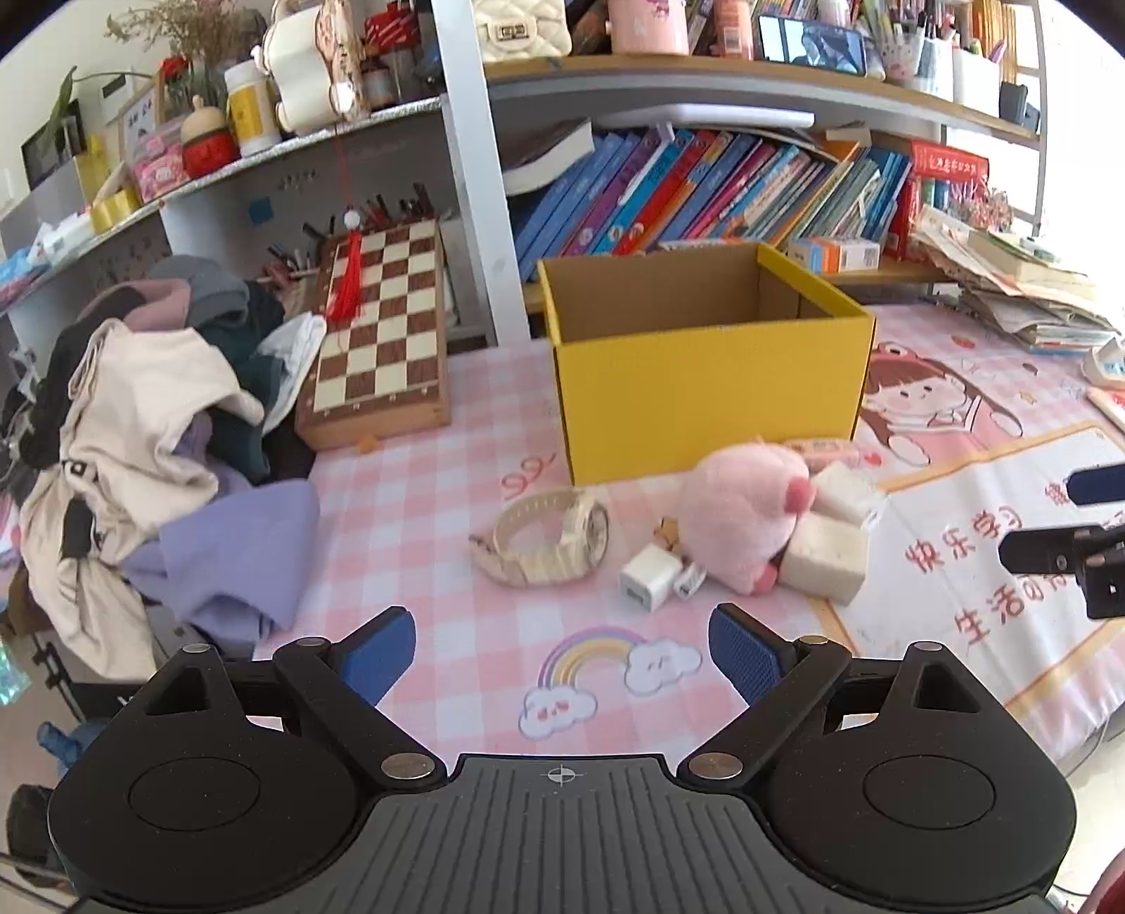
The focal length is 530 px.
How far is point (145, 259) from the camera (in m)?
0.66
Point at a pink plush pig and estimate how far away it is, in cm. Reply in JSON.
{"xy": [738, 520], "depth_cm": 27.5}
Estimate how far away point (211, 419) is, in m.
0.38
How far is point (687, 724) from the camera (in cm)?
24.8
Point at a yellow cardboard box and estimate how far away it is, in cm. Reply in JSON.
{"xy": [710, 394], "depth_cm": 35.5}
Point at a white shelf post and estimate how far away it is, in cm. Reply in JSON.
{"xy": [474, 176], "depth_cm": 48.2}
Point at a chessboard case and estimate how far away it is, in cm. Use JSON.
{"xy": [380, 323], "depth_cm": 49.2}
